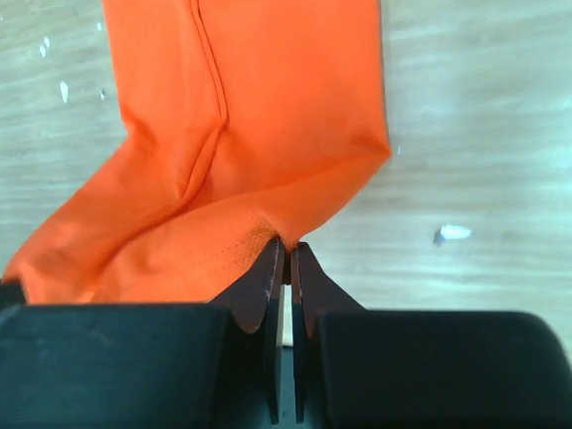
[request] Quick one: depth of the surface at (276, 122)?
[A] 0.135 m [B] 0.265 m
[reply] [B] 0.265 m
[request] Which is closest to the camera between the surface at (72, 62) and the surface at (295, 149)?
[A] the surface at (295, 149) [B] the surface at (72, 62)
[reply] [A] the surface at (295, 149)
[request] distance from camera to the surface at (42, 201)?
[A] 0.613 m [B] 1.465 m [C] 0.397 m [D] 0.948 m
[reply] [C] 0.397 m
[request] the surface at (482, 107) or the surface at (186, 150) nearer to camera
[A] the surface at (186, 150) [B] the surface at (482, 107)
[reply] [B] the surface at (482, 107)
